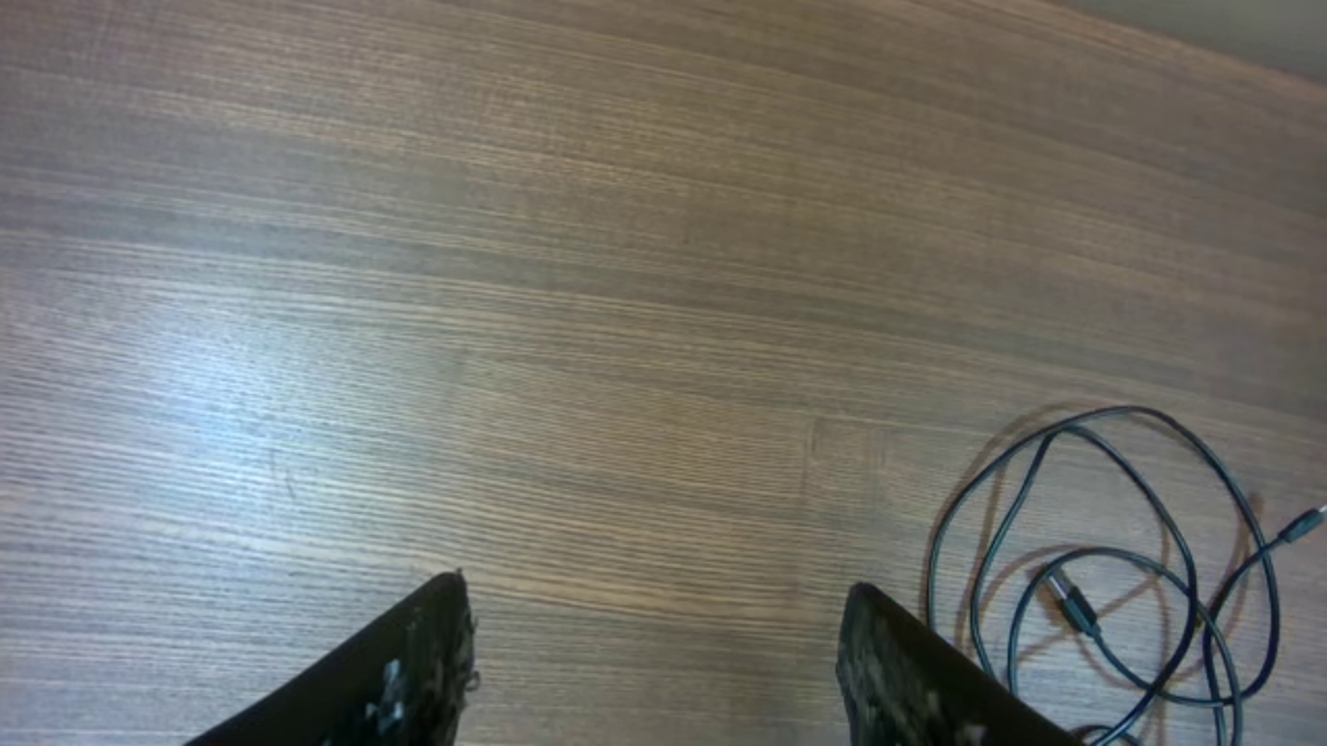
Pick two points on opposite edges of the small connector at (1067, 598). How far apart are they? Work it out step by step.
Physical size ≈ 3.4 cm
Opposite edges: (1051, 575), (1095, 635)
Size in the image = sqrt((1095 - 1051)^2 + (635 - 575)^2) = 74 px
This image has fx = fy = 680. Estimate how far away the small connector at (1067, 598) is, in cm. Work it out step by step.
Depth = focal length * physical size / size in the image = 680 * 3.4 / 74 = 31.2 cm
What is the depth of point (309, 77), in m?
0.310
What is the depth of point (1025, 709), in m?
0.061
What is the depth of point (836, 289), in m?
0.339
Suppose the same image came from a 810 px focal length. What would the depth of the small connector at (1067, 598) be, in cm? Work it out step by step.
Depth = focal length * physical size / size in the image = 810 * 3.4 / 74 = 37.2 cm
